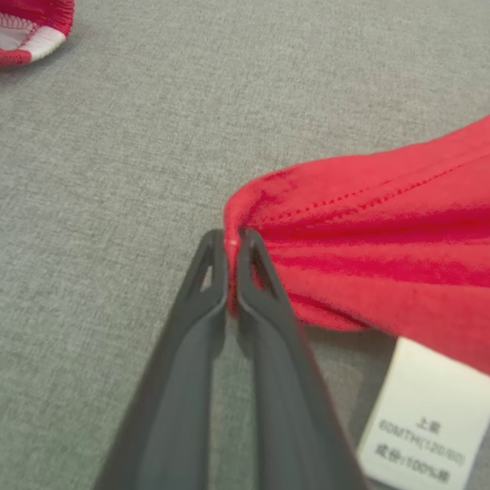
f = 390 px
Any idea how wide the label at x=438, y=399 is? 2.6 centimetres.
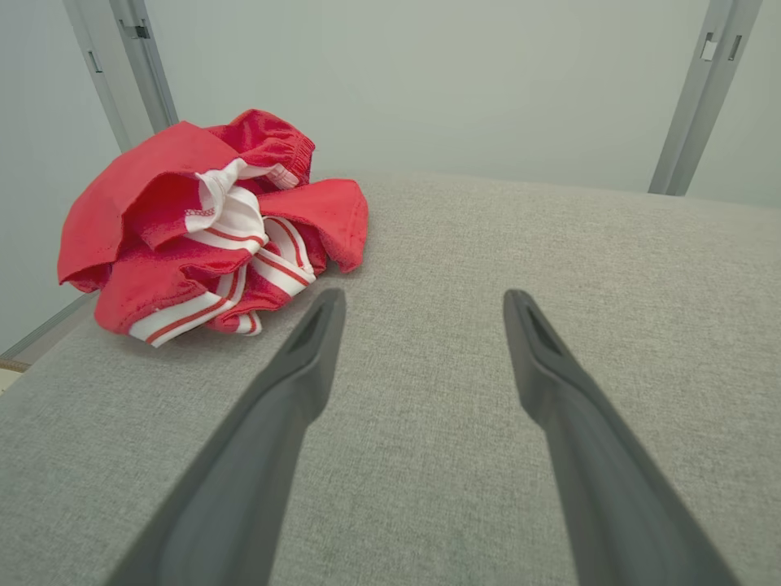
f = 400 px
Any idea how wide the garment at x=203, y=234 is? 19.4 centimetres.
